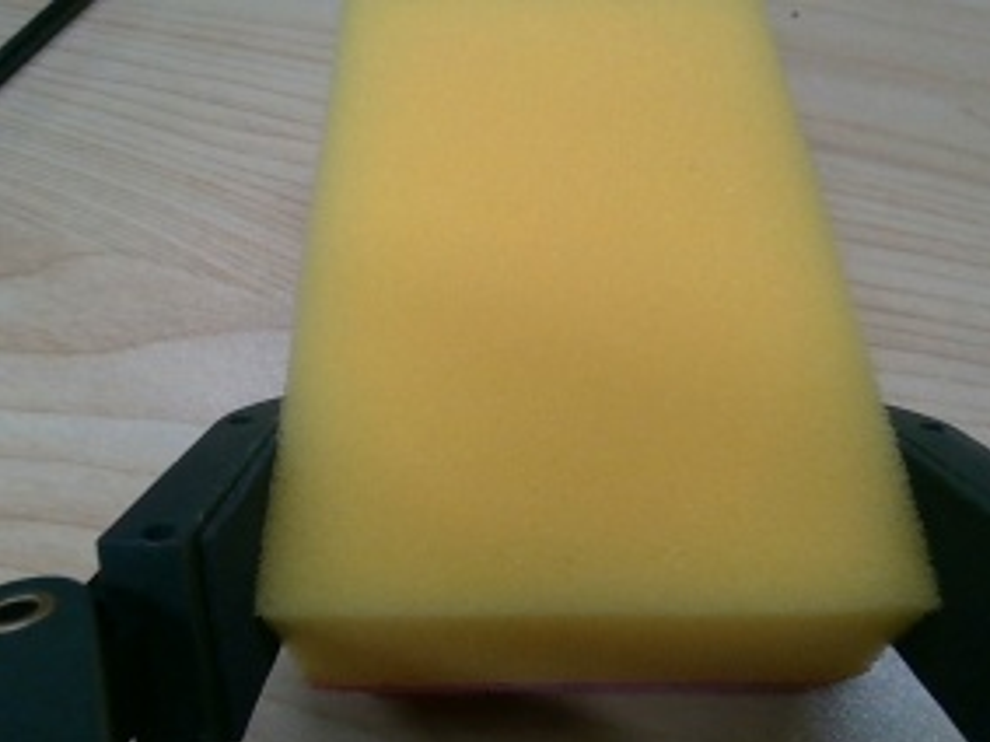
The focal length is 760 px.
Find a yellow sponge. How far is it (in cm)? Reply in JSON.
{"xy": [589, 498], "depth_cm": 7.4}
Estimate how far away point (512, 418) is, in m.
0.077
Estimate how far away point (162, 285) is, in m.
0.141
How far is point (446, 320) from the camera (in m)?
0.083
